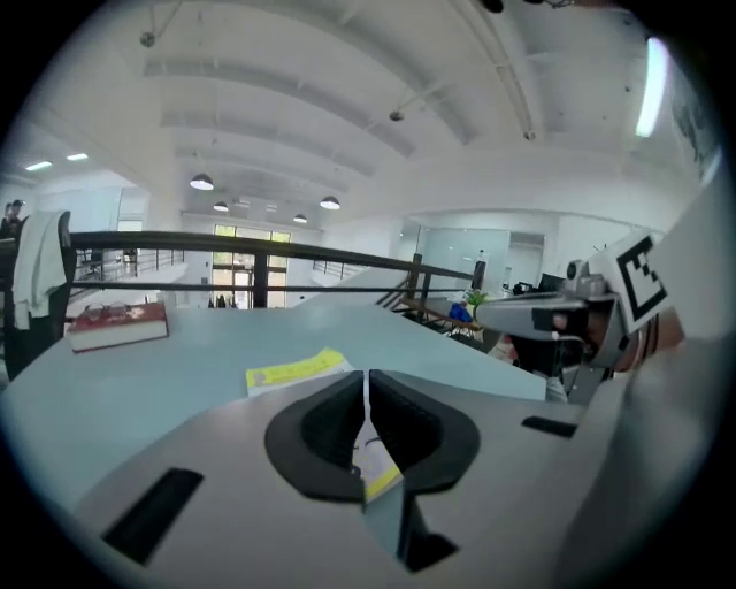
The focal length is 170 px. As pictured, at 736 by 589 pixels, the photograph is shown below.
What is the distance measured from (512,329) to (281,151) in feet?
18.08

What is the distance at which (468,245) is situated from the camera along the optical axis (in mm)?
4547

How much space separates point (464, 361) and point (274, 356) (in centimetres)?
51.3

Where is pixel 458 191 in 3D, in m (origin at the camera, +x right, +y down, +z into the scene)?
(1.822, -1.951, 2.931)

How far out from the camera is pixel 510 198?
220.8 centimetres

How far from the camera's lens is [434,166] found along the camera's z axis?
3.29 m

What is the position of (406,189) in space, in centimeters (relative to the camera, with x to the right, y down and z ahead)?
(100.6, -251.6, 391.8)

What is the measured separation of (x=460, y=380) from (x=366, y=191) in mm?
5757

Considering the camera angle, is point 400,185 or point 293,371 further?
point 400,185

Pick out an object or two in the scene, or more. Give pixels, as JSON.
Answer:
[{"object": "red book", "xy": [119, 326]}]

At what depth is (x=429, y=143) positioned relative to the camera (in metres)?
3.03

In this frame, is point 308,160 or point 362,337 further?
point 308,160

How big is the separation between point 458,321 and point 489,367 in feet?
1.85

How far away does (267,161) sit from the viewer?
12.775 feet

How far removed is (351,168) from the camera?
4313 mm

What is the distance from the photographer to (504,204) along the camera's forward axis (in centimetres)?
229.8

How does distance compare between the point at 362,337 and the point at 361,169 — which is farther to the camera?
the point at 361,169

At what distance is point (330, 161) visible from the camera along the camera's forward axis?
13.401 feet
